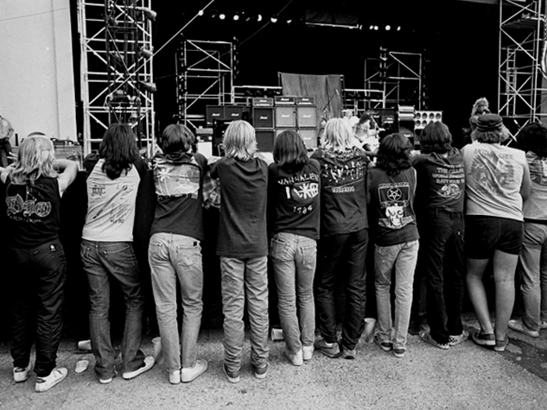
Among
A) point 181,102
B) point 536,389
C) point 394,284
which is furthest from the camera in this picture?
point 181,102

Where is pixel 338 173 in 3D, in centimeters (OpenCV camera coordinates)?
(46, -22, 360)

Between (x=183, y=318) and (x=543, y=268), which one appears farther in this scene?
(x=543, y=268)

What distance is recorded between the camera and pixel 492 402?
3.13 m

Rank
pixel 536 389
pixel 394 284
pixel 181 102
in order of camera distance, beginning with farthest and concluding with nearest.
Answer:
1. pixel 181 102
2. pixel 394 284
3. pixel 536 389

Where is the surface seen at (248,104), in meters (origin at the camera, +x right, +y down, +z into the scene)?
(-0.70, -2.82, 14.14)

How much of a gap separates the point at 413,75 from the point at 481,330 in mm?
16010

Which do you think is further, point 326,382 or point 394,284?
point 394,284

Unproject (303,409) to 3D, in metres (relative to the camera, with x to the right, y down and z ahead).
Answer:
(0.18, 1.24, 3.04)

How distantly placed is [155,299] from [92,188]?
2.76 ft

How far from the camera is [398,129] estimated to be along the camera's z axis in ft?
46.7

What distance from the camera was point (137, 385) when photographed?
332cm

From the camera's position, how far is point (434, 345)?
12.9ft

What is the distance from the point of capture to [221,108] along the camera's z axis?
13957 millimetres

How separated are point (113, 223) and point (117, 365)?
107 cm

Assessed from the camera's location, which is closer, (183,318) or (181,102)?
(183,318)

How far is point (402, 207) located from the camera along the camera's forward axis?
369cm

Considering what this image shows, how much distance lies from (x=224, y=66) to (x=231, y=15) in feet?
5.34

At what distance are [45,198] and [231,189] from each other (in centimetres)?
118

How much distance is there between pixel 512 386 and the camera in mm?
3330

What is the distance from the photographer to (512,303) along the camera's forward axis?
3863mm

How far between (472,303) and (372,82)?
14.8 meters

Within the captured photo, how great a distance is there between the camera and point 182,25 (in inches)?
606
